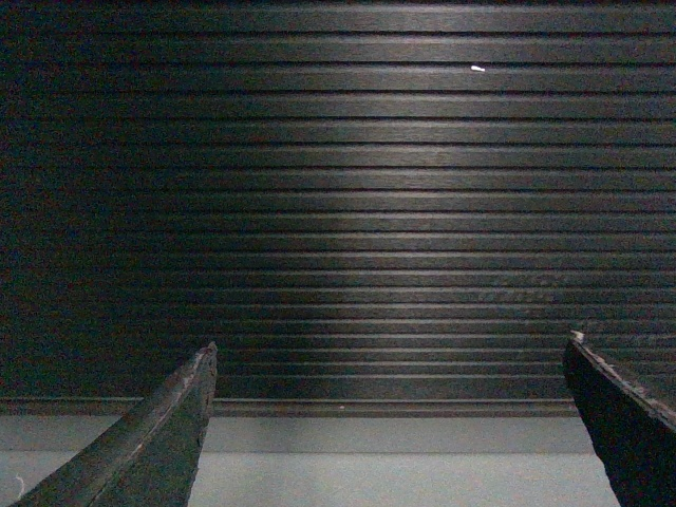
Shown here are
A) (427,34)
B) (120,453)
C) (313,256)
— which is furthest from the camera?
(313,256)

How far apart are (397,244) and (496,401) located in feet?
0.86

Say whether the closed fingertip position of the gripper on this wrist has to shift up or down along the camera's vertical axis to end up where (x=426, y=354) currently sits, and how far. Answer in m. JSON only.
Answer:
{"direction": "down", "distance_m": 0.089}

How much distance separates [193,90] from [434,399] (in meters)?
0.44

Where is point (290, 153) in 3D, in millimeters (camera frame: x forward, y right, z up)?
(390, -51, 99)

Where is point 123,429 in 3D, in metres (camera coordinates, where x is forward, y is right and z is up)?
(0.074, -0.039, -0.029)

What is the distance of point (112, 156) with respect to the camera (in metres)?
0.39

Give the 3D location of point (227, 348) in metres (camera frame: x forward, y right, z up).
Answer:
(0.509, -0.143, -0.103)

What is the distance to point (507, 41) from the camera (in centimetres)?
35.0

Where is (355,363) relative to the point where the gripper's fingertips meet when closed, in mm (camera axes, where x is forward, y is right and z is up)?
(423, 1, -103)

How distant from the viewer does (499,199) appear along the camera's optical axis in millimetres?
414

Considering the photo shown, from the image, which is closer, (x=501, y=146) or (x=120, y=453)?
(x=120, y=453)

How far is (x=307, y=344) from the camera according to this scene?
508 mm

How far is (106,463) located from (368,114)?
1.158 feet

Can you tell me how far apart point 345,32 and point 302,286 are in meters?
0.25

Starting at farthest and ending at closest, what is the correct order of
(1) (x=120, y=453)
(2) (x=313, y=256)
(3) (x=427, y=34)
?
(2) (x=313, y=256)
(3) (x=427, y=34)
(1) (x=120, y=453)

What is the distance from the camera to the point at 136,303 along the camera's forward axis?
475 millimetres

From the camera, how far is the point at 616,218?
424 millimetres

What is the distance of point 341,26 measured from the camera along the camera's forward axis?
0.34 meters

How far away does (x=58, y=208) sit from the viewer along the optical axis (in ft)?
1.36

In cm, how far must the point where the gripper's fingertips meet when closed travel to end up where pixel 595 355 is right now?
4.5

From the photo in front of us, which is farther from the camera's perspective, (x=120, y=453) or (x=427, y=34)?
(x=427, y=34)

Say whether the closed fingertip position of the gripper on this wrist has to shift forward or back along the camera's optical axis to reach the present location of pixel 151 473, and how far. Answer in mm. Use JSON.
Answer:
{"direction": "back", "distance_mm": 28}

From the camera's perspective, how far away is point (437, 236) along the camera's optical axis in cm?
43.7

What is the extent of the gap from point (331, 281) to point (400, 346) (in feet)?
0.41
